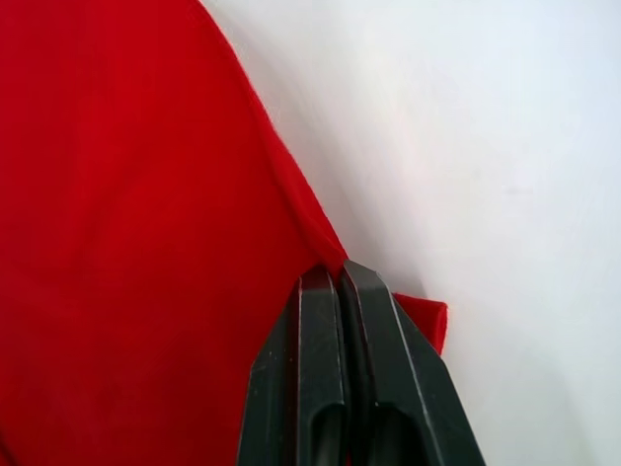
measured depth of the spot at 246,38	12.1 cm
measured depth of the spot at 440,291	10.3 cm
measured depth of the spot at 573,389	9.4 cm
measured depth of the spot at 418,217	10.7 cm
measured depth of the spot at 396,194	10.9 cm
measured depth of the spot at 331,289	7.5 cm
